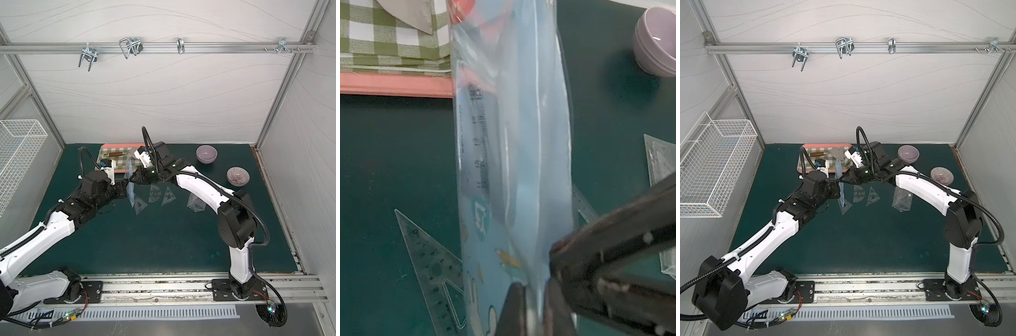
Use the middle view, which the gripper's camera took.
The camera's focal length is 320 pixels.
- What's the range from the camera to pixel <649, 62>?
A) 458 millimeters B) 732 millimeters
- A) 458 millimeters
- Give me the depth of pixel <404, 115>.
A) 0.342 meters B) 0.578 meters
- A) 0.342 meters
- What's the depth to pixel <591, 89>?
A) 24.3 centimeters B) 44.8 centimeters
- B) 44.8 centimeters
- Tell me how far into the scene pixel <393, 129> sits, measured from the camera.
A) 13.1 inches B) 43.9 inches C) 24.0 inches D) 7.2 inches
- A) 13.1 inches
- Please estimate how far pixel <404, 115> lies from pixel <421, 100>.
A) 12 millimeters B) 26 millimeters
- B) 26 millimeters
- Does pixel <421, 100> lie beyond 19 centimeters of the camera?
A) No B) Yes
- B) Yes
